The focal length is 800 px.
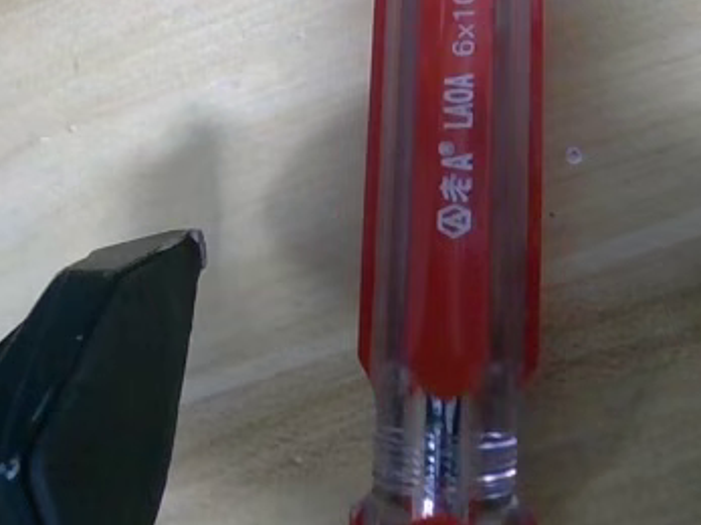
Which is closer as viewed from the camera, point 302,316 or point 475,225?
point 475,225

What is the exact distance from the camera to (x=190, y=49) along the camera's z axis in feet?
0.422

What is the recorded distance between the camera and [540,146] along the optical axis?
9.9cm

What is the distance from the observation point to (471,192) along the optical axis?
9.4 centimetres

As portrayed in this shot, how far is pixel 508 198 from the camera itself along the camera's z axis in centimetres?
9.5

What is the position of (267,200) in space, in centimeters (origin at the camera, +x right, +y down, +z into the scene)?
(-1.2, -0.9, 12.3)

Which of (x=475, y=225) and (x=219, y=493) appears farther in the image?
(x=219, y=493)

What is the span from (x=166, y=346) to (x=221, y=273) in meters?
0.027

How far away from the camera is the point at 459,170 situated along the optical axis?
0.094 metres

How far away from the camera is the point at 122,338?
8.0cm

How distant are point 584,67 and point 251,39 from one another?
5.2 cm

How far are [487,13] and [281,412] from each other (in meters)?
0.063

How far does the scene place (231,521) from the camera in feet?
0.388

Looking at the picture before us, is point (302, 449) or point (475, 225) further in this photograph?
point (302, 449)

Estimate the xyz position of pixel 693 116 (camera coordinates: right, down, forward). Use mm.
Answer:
(50, -21, 111)

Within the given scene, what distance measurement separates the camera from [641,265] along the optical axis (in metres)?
0.110

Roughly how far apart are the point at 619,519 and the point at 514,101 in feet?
0.187

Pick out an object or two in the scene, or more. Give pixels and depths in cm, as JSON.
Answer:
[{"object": "slim red-handled screwdriver", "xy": [445, 227], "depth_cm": 9.4}]
